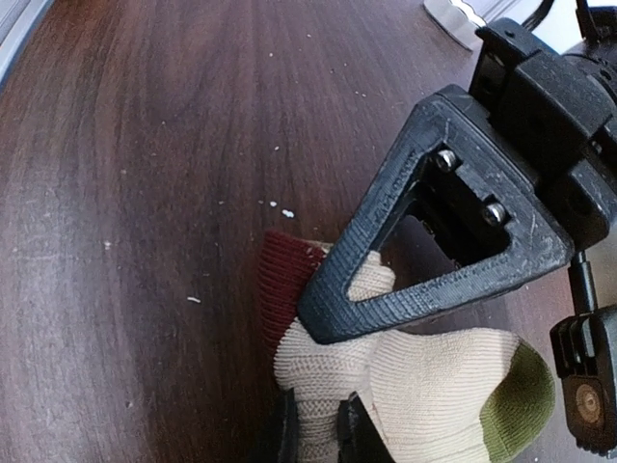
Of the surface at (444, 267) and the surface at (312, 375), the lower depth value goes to the surface at (312, 375).
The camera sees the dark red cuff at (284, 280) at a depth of 10.7 centimeters.
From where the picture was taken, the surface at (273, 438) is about 6.5 centimeters away.
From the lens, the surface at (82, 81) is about 10.6 centimeters away.
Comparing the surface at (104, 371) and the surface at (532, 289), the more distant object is the surface at (532, 289).
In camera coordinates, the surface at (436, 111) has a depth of 8.9 centimeters.
